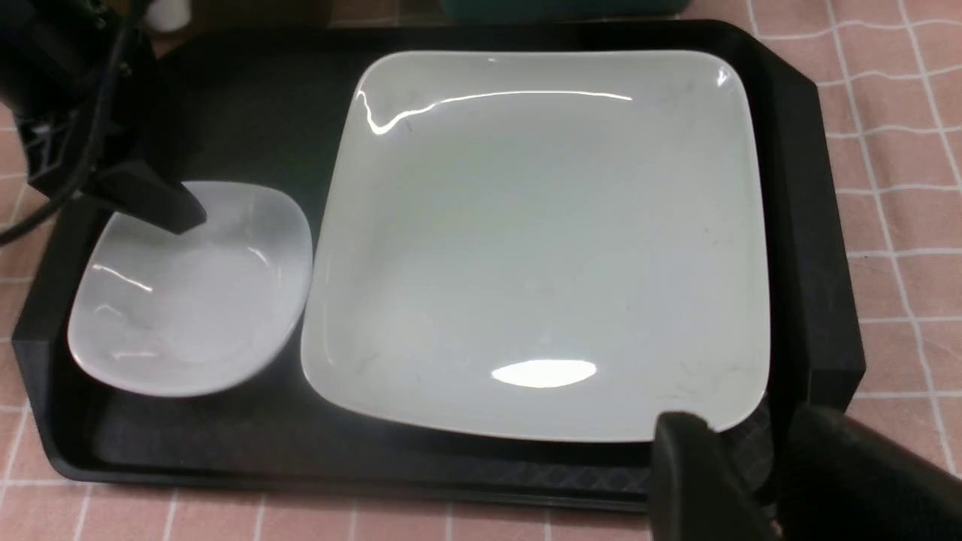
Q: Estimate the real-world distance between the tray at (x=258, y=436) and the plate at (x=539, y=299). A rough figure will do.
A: Approx. 16 cm
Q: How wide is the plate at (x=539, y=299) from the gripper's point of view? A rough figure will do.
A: Approx. 24 cm
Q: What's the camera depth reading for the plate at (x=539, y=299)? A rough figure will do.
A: Approx. 37 cm
